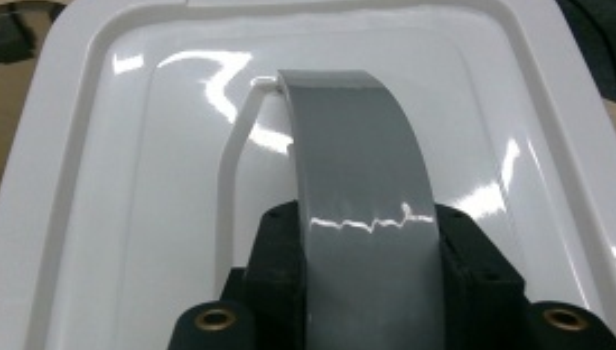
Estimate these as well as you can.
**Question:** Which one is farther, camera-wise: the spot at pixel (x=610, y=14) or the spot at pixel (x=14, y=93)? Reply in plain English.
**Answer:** The spot at pixel (x=610, y=14), I'd say.

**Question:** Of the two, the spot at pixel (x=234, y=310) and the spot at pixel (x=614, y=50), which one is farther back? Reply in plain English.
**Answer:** It would be the spot at pixel (x=614, y=50).

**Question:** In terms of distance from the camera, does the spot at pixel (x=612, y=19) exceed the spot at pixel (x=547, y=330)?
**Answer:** Yes

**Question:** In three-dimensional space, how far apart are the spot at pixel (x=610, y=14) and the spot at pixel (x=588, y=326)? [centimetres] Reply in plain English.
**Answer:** Estimated: 171.7 cm.

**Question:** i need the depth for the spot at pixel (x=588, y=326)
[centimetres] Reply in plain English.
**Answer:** I'd estimate 6.5 cm.

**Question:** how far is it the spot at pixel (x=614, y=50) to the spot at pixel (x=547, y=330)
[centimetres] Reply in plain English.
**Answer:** That's roughly 160.0 cm.

